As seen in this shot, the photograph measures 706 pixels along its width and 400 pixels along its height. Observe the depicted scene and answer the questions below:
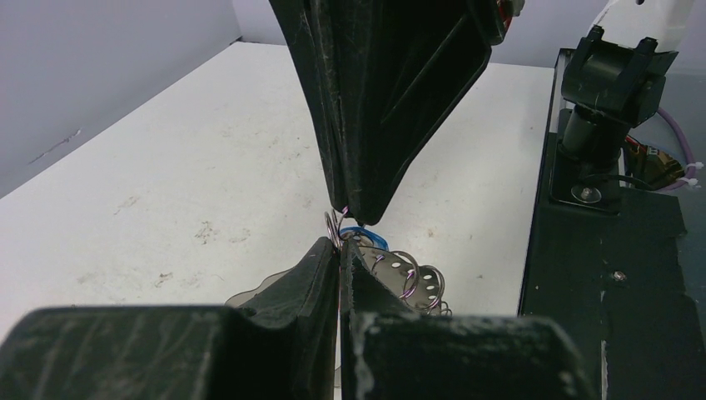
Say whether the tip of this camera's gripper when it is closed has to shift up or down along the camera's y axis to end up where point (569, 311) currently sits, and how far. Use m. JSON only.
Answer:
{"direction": "down", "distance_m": 0.078}

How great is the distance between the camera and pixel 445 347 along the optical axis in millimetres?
31

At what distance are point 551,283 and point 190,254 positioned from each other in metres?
0.382

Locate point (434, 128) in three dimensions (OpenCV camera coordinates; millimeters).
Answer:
(31, -28, 135)

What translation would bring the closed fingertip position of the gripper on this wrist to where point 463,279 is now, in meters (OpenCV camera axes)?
(0.115, 0.057, 0.204)

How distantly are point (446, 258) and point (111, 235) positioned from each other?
0.407 m

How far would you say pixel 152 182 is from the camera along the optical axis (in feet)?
1.683

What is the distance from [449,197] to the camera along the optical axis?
43.3cm

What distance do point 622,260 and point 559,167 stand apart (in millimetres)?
133

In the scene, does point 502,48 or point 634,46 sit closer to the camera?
point 634,46

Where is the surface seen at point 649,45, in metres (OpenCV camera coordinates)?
(0.269, -0.143, 0.320)

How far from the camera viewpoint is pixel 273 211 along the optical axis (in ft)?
1.467

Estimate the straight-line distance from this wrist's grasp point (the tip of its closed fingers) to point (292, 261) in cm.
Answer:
25.2

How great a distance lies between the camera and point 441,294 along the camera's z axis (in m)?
0.336

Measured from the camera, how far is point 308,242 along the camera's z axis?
40.7cm

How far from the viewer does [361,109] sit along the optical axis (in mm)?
111

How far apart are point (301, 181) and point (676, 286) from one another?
1.343ft

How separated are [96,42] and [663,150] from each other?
89.7 centimetres

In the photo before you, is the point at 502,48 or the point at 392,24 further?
the point at 502,48

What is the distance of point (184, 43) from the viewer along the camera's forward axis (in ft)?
2.607

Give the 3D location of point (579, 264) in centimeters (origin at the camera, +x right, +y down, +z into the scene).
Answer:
(22.4, 5.9, 35.0)

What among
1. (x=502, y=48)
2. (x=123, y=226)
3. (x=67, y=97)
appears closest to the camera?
(x=123, y=226)

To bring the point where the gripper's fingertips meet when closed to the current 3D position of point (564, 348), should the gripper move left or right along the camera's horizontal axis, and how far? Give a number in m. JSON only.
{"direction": "right", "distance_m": 0.024}

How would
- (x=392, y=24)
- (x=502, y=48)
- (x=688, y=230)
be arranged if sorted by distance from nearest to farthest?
(x=392, y=24), (x=688, y=230), (x=502, y=48)

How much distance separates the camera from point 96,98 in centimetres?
66.0

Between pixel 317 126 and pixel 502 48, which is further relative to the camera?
pixel 502 48

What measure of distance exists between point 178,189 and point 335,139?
0.441 m
